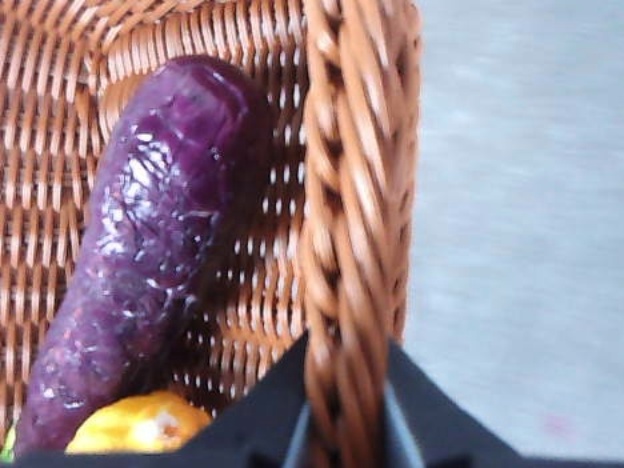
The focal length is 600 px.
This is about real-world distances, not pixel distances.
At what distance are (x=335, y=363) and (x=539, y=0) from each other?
31.8 cm

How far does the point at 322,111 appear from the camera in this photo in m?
0.094

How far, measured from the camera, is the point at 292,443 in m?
0.085

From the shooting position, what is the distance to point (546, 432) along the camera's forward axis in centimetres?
29.3

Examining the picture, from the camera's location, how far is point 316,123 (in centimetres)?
9.5

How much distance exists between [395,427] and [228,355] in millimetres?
111

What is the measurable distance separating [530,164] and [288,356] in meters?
0.252

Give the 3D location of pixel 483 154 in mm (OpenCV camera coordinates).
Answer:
(98, -46, 337)

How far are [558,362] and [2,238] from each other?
0.254 metres

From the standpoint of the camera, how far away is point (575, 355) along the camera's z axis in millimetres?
292

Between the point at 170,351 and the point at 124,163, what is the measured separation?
0.227 feet

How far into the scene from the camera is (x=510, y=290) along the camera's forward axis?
1.033 feet

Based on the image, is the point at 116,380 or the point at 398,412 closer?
the point at 398,412

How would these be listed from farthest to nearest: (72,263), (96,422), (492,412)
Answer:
(492,412), (72,263), (96,422)

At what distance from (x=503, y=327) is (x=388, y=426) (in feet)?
0.766

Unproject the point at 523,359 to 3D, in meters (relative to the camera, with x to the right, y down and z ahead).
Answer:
(0.109, 0.065, 0.305)

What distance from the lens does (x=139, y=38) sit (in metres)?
0.232

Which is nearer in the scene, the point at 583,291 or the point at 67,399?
the point at 67,399

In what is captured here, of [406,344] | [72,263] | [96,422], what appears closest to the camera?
[96,422]

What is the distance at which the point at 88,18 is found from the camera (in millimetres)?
233

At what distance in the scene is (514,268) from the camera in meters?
0.316

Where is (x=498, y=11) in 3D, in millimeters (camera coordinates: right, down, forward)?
(111, -133, 351)

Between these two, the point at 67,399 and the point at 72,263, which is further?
the point at 72,263
